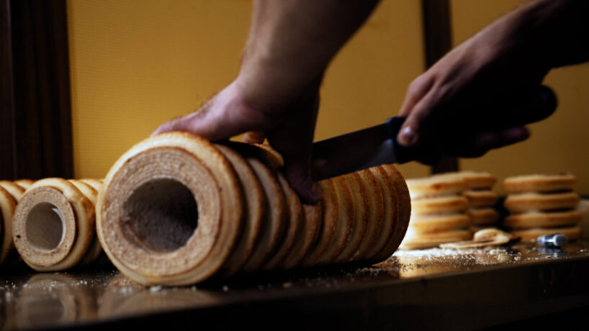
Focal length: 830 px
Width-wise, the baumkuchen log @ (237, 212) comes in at 12.2cm.
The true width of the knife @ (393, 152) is 5.0cm.
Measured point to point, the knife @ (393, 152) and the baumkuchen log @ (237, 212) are 17.5cm apart.
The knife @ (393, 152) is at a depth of 81.5cm.
